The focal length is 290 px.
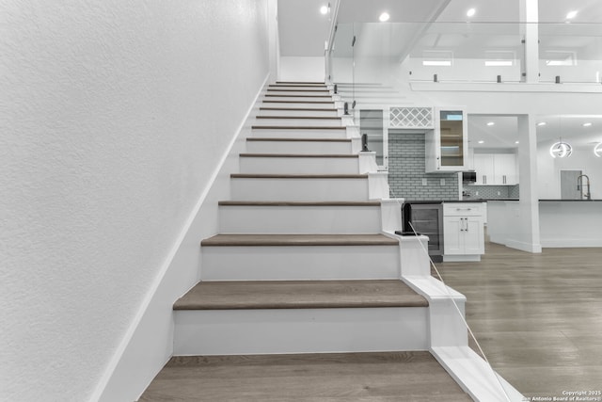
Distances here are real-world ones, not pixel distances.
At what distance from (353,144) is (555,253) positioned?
144cm

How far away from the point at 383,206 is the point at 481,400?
901 millimetres

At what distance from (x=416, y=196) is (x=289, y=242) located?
0.84 metres

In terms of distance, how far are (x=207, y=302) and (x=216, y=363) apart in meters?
0.19

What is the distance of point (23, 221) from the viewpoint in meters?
0.47

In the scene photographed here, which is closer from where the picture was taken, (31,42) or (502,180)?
(31,42)

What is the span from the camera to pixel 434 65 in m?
1.49

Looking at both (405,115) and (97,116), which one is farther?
(405,115)

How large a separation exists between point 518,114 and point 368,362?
121 cm

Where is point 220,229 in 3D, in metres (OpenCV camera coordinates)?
(-0.43, 0.15, 1.53)

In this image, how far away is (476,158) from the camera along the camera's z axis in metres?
1.36

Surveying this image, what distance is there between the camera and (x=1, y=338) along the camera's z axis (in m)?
0.43

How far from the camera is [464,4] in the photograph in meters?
5.24

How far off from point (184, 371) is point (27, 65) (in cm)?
86

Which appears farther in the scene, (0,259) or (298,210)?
(298,210)

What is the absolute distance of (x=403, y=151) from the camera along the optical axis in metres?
1.74

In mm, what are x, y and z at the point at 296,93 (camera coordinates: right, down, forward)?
(-61, -1553, 4152)

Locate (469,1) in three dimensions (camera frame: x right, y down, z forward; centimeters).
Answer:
(304, -359, 516)

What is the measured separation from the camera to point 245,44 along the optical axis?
94.5 inches

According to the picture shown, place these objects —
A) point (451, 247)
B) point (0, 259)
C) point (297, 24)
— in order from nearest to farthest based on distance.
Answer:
1. point (0, 259)
2. point (451, 247)
3. point (297, 24)

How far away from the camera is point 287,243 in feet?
4.14

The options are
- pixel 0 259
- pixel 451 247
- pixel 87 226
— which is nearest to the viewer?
pixel 0 259

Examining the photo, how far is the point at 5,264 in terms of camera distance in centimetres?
44
